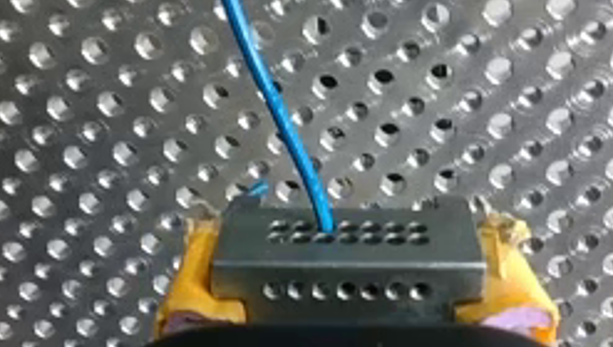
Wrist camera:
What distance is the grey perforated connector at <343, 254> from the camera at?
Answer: Maybe 0.120 metres.
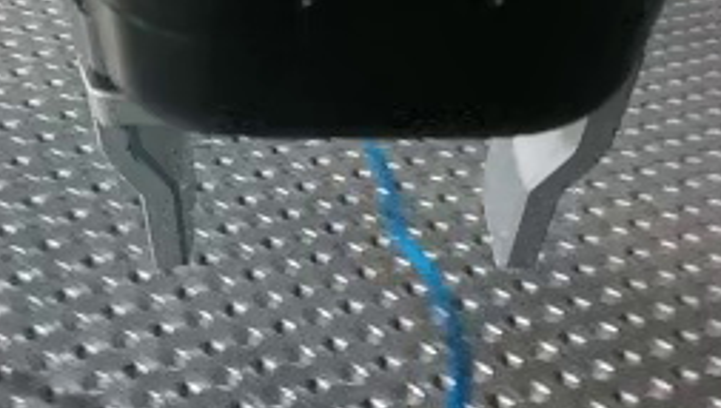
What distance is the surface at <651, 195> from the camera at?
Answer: Maybe 0.415 metres.
